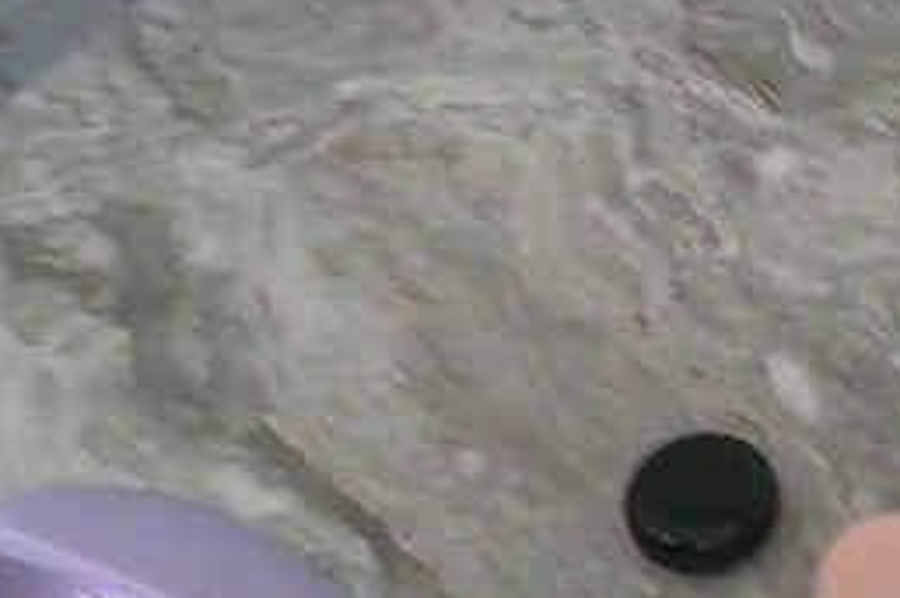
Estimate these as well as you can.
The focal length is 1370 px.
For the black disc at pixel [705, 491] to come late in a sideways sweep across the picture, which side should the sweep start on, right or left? Left
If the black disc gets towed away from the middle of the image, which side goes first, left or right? Right
